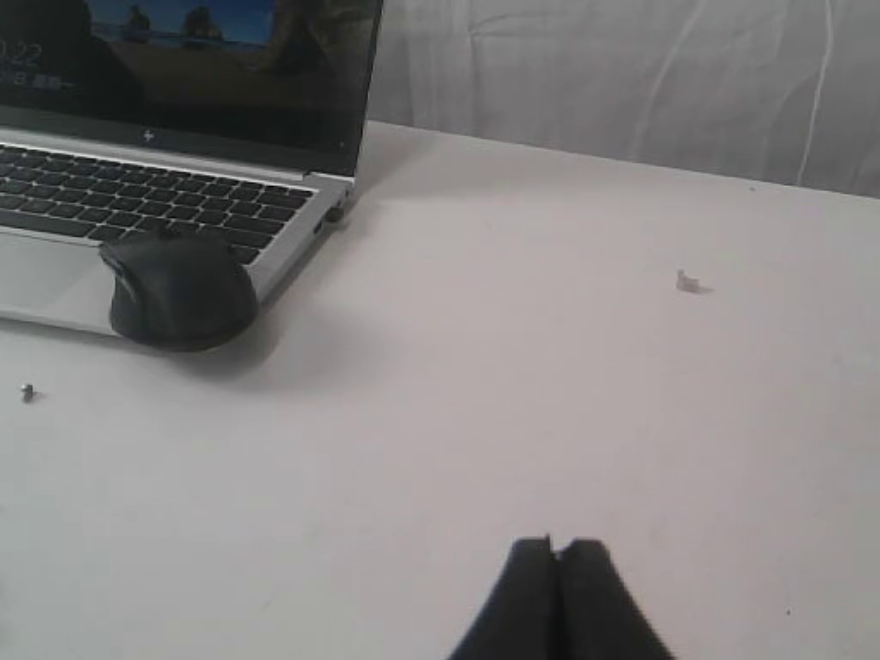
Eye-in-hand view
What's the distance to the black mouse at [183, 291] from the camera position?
16.6in
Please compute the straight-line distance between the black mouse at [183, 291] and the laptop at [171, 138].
9.8in
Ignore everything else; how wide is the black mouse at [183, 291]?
2.7in
